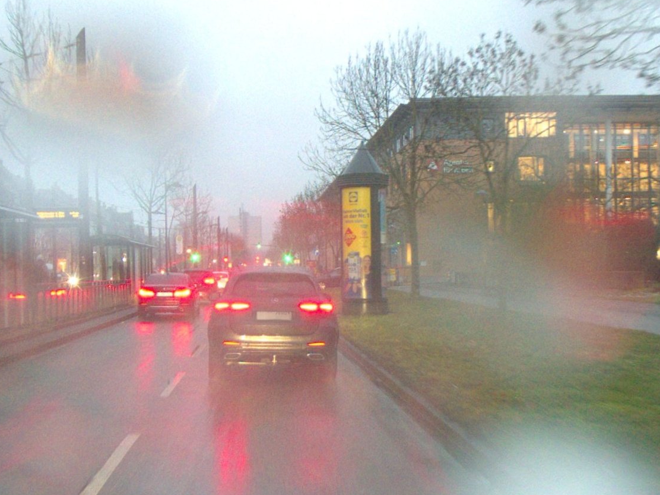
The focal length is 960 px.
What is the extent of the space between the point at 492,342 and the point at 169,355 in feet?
24.3

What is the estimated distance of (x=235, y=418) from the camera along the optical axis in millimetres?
12667

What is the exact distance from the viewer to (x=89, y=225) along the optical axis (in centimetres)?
2897

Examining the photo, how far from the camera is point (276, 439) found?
1274 centimetres

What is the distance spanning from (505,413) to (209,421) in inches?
191

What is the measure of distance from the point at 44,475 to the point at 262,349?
573cm

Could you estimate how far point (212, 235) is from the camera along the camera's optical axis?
12.8 metres

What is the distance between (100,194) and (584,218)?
90.0ft

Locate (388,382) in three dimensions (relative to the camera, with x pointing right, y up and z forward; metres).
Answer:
(0.78, -1.72, 12.82)

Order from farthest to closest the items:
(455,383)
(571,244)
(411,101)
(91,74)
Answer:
(571,244) → (411,101) → (91,74) → (455,383)

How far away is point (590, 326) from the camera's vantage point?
19981 mm

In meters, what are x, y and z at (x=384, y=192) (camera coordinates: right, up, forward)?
(1.75, 1.69, 30.99)

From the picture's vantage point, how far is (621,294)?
35342 mm

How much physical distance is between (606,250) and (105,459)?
46.0 meters

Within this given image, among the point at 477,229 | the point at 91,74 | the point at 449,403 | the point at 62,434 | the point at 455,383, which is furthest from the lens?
the point at 477,229

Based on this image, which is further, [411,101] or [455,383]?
[411,101]

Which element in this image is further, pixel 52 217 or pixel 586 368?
pixel 52 217

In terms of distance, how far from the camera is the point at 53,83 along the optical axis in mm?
22903

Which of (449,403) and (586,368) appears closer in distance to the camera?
(449,403)

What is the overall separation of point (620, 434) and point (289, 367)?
5.77 meters

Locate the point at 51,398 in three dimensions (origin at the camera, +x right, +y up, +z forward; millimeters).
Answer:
(-3408, -1759, 11643)

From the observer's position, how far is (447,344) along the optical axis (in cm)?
1789

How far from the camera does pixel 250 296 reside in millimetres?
12846
